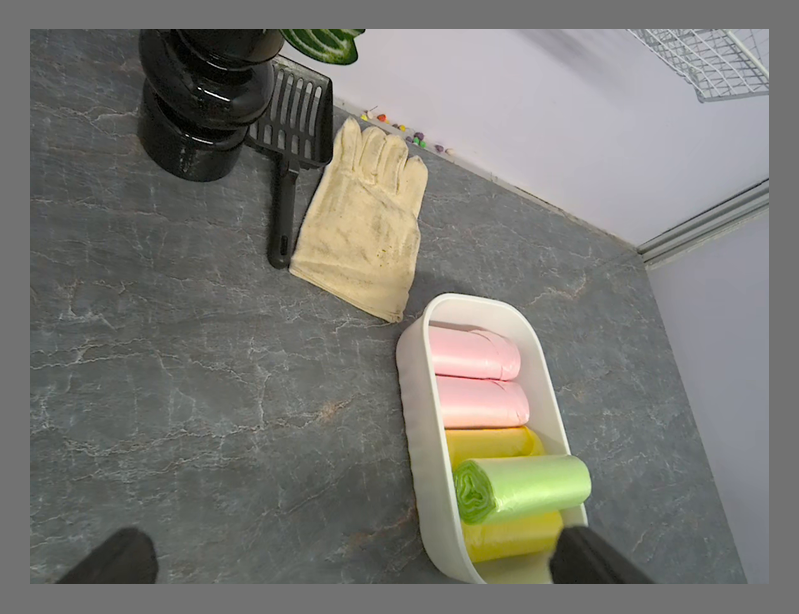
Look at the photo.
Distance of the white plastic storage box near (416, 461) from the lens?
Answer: 388 mm
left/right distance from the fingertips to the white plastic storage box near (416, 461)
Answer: 66 mm to the right
